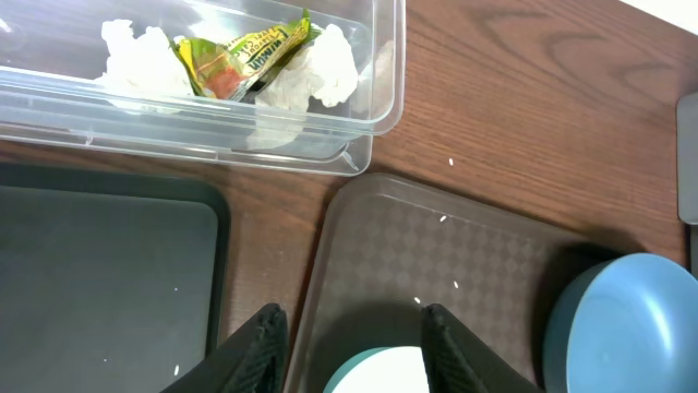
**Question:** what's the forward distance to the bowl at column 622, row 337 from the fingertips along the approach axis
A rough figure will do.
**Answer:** ~7 inches.

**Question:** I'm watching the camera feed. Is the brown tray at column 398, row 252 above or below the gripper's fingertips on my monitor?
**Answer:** Above.

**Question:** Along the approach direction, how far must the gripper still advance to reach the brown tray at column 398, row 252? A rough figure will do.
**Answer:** ~7 inches.

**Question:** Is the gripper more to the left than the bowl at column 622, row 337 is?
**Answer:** Yes.

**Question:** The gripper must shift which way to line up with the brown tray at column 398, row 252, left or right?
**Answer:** Right.

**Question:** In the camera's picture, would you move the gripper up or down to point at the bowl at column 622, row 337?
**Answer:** Down.

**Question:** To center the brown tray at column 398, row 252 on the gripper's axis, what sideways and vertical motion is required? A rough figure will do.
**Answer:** Right: 2 inches / down: 4 inches.

